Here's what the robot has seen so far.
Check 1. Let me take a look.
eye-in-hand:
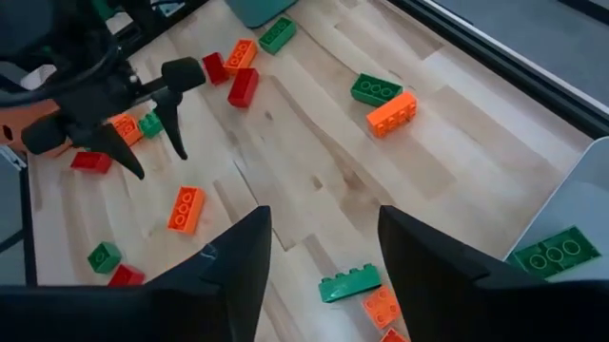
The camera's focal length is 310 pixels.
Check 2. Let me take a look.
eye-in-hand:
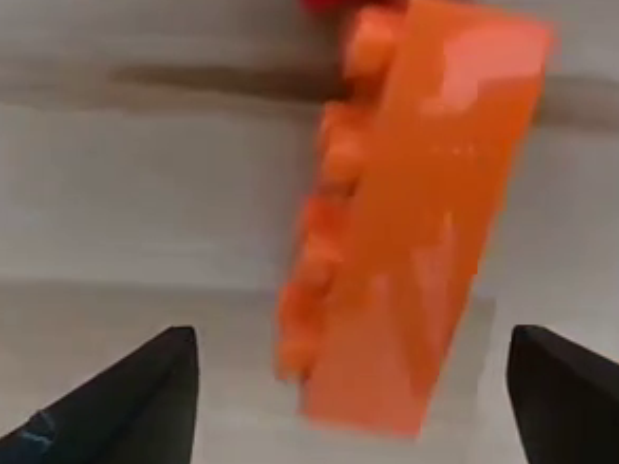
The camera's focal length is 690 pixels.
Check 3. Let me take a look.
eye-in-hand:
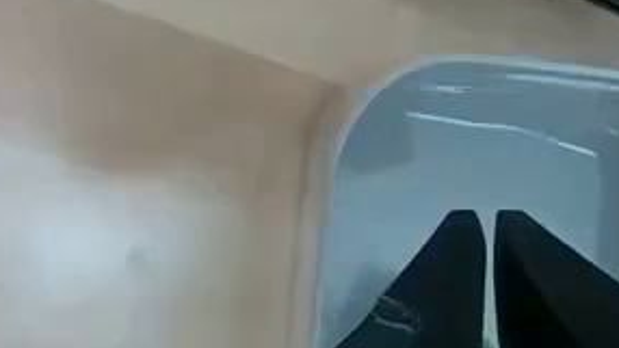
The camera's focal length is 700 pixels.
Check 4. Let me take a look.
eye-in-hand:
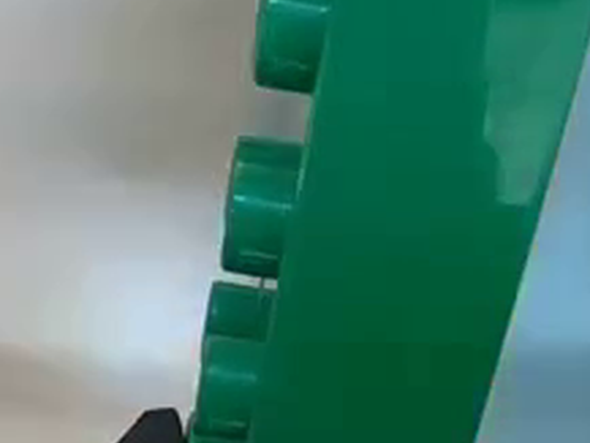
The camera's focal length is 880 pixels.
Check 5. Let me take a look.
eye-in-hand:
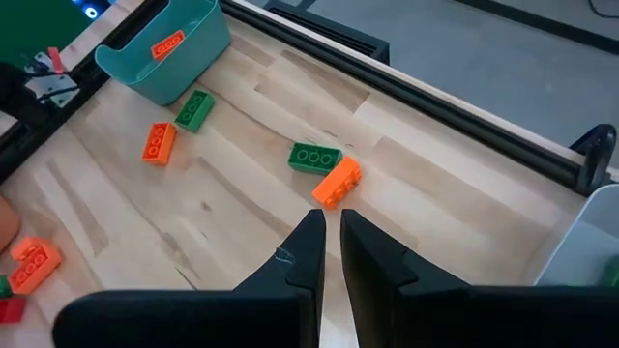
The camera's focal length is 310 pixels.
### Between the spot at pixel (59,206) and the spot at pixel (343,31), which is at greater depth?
the spot at pixel (343,31)

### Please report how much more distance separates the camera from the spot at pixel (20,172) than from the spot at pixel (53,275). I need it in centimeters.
around 10.6 cm

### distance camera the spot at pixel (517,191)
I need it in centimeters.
around 34.5 cm

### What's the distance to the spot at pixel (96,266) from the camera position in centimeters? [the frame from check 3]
around 21.1 cm

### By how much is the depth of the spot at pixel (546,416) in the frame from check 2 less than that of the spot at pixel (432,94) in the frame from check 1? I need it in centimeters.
32.7 cm

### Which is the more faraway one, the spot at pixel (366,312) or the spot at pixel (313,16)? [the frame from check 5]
the spot at pixel (313,16)

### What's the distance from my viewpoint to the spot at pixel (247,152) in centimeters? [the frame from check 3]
around 21.0 cm

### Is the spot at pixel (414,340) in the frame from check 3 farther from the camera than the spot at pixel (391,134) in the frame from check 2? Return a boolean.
false

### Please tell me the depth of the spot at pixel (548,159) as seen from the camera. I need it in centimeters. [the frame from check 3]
around 21.3 cm

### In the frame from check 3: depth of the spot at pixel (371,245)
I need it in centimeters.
around 21.2 cm

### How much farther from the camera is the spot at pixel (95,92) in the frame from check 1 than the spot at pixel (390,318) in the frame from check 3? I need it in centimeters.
21.2 cm

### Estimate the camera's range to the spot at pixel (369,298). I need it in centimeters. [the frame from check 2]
around 10.0 cm

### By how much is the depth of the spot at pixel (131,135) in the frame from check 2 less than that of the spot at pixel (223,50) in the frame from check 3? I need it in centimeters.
8.1 cm

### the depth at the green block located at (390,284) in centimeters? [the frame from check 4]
around 7.4 cm

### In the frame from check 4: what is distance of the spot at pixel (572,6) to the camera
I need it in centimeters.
around 6.9 cm

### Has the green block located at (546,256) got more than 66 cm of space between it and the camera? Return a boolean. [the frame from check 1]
false

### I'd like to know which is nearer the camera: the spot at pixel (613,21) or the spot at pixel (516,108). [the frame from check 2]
the spot at pixel (516,108)

